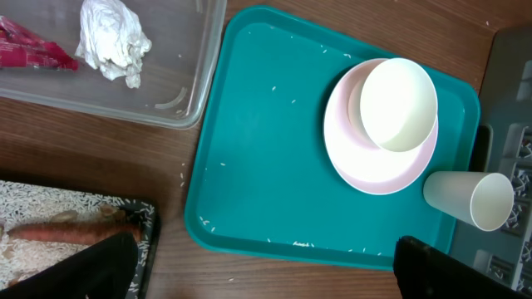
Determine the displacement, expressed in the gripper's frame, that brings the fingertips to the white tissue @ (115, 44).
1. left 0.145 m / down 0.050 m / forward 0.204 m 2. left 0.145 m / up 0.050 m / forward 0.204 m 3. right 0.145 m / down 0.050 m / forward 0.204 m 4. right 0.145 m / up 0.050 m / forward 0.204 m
2.

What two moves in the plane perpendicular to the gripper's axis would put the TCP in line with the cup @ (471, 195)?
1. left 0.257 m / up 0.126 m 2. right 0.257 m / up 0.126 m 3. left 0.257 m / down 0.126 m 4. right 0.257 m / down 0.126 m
4.

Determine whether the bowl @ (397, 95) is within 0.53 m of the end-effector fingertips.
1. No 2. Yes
2.

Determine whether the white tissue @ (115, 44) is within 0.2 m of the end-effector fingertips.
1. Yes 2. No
2.

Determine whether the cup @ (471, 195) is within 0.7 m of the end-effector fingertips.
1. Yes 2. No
1.

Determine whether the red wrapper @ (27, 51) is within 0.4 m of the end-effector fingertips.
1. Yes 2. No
1.

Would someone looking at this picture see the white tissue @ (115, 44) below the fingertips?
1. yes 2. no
2.

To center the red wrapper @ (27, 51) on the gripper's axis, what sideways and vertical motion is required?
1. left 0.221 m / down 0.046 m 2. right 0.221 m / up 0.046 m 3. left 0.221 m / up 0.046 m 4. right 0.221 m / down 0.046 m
3.

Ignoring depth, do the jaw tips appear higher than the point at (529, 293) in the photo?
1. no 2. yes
2.

